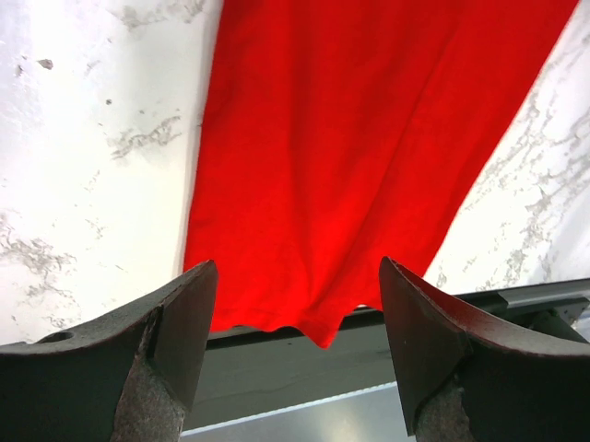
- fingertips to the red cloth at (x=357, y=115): 110 mm.
